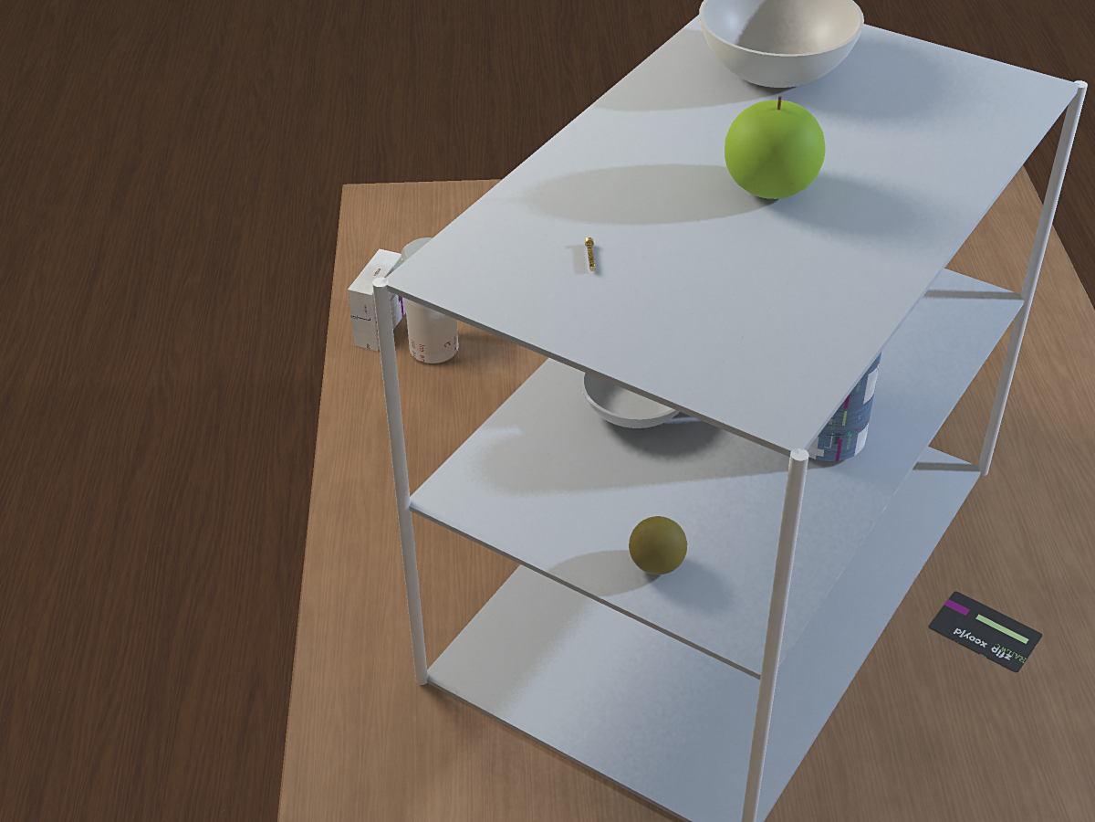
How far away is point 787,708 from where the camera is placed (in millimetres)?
1296

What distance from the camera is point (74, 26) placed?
369.9cm

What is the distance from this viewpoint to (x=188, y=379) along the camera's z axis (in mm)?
2728

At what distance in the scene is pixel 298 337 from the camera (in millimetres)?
2812

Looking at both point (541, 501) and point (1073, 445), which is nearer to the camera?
point (541, 501)

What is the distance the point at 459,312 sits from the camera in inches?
39.84

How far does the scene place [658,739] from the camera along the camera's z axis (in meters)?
1.27

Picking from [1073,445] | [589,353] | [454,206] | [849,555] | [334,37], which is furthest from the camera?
[334,37]

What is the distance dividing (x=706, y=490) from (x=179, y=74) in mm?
2667

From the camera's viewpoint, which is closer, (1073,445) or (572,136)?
(572,136)

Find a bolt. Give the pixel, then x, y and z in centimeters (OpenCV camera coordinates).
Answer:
(590, 254), at (3.0, -10.8, 105.1)

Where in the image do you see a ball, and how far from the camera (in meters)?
(658, 545), 1.096 meters

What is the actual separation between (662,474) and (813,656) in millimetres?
256

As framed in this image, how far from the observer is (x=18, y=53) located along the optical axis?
3.61 m

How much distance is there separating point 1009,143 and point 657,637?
51.5 cm

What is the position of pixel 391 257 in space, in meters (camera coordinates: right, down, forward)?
(-0.170, -0.167, 1.655)

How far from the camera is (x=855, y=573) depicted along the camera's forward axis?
140.9 centimetres

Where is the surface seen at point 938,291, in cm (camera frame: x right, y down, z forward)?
(35.1, -10.7, 137.1)

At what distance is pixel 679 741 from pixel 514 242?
462 millimetres
